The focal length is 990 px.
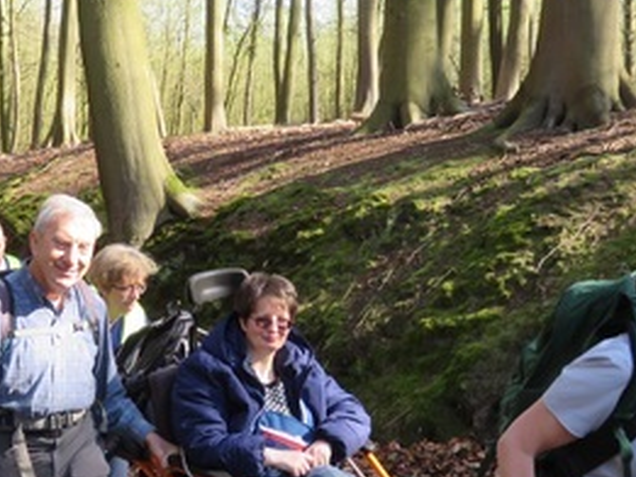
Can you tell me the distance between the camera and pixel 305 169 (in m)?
11.8

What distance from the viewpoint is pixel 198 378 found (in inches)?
165

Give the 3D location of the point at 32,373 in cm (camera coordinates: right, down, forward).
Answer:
(-114, 54, 383)

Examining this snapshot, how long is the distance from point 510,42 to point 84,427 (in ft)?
45.6

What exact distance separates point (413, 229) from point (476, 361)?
2.10m

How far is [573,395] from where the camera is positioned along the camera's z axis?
103 inches

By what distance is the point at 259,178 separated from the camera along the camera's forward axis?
12002 millimetres

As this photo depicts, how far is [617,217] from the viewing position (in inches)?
311

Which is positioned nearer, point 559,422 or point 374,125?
point 559,422

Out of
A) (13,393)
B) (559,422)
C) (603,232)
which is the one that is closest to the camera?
(559,422)

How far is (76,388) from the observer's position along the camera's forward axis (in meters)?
3.95

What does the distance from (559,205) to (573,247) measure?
2.06 feet

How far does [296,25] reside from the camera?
26.3 meters

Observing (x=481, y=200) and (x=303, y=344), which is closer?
(x=303, y=344)

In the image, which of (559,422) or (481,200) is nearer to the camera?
(559,422)

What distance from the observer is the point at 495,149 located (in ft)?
32.5

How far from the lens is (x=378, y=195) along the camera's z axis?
973cm

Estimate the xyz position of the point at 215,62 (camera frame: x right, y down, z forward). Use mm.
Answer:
(-2013, -3367, 19512)

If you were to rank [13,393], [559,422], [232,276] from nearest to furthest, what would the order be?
1. [559,422]
2. [13,393]
3. [232,276]

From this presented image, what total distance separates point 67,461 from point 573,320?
215 centimetres

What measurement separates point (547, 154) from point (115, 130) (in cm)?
447

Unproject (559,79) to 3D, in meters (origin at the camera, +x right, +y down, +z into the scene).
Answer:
(2.31, -1.52, 10.18)

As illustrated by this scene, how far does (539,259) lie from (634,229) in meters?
0.70
